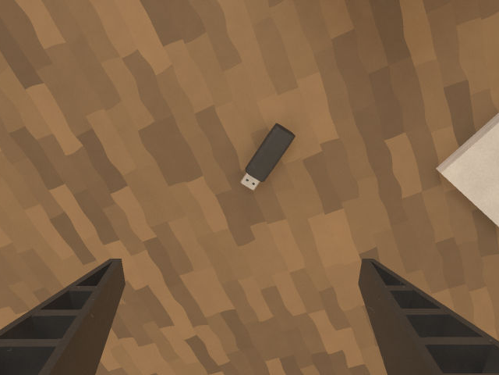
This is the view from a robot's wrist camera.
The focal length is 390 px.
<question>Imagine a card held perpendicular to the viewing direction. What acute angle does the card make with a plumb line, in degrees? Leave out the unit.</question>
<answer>66</answer>
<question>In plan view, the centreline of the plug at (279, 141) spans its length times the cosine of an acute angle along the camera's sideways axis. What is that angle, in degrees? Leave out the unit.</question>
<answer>58</answer>
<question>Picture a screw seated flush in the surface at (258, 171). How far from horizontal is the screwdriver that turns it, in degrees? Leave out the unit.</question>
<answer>90</answer>
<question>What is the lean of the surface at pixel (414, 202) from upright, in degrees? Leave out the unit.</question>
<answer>90</answer>
